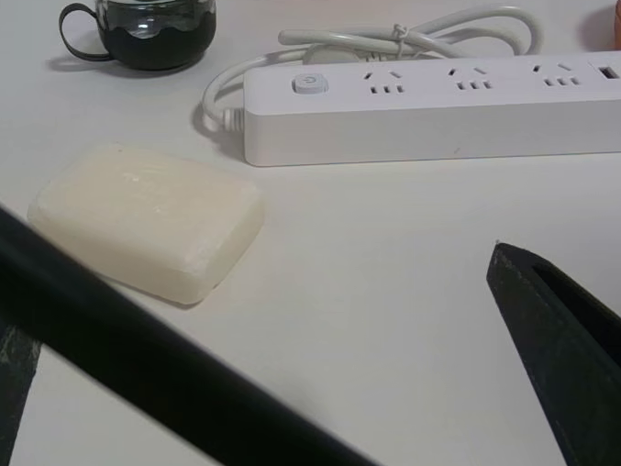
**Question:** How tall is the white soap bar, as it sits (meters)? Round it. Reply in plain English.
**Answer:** It stands 0.03 metres high.

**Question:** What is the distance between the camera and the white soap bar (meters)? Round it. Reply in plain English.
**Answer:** I'd estimate 0.24 metres.

